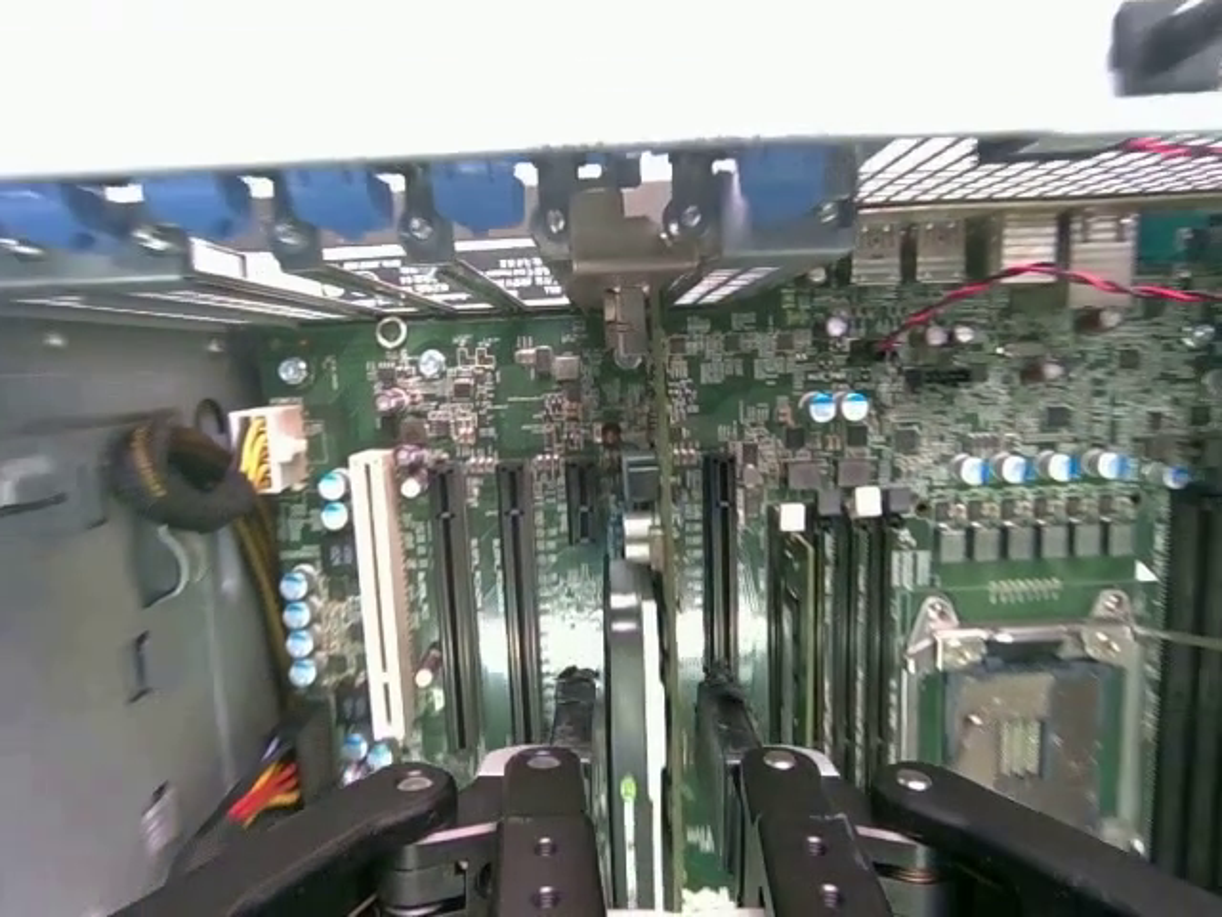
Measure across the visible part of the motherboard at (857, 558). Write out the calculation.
Real size ~ 27.0 cm
Edge pixels: (287, 610), (1168, 531)
Apparent size = sqrt((1168 - 287)**2 + (610 - 531)**2) = 885 px
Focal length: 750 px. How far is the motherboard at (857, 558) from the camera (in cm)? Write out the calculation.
Distance = focal length * real size / apparent size = 750 * 27.0 / 885 = 22.9 cm
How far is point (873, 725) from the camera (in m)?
0.238
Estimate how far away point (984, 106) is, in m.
0.072
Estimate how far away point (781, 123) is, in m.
0.072
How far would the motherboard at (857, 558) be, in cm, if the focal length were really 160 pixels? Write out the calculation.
Distance = focal length * real size / apparent size = 160 * 27.0 / 885 = 4.9 cm
